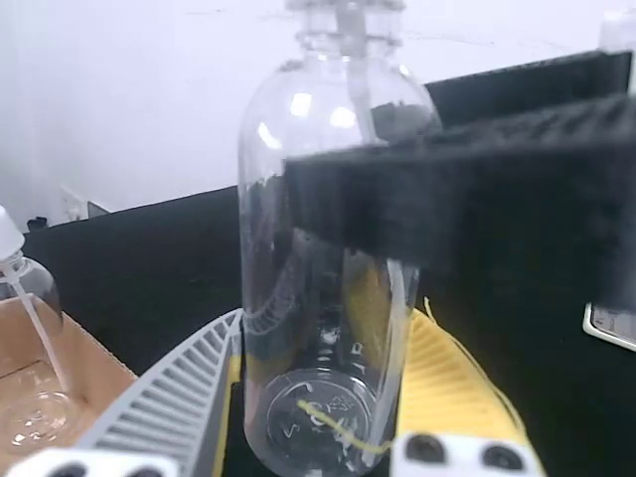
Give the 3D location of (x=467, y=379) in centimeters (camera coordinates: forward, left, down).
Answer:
(9.2, -3.3, 3.0)

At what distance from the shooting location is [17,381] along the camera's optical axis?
22.1 centimetres

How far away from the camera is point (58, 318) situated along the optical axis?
19.7cm

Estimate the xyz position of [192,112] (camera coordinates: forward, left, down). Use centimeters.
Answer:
(104.7, 26.4, -28.0)

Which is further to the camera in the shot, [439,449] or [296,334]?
[296,334]

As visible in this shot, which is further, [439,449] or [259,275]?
[259,275]

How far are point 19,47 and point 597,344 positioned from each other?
162.6 cm

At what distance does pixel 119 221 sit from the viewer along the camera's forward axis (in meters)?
0.51

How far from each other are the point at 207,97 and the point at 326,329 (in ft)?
3.23

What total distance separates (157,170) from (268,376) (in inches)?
45.55

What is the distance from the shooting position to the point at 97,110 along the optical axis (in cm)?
126.4

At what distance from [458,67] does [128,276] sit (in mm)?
552

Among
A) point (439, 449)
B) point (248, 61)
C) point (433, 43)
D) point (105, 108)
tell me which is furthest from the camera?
point (105, 108)

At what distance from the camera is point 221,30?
92.2cm

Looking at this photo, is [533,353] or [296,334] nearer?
[296,334]

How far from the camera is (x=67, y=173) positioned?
4.819 ft

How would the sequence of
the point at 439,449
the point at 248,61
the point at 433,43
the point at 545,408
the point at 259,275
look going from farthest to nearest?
the point at 248,61 > the point at 433,43 > the point at 545,408 > the point at 259,275 > the point at 439,449

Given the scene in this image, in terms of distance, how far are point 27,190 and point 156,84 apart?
85.9 centimetres

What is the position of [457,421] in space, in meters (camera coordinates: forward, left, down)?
(0.081, -0.027, 0.034)

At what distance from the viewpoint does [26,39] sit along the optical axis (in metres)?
1.33

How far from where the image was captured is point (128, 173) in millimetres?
1267

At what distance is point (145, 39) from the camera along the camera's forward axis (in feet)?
3.45

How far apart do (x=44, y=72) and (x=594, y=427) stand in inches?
61.21
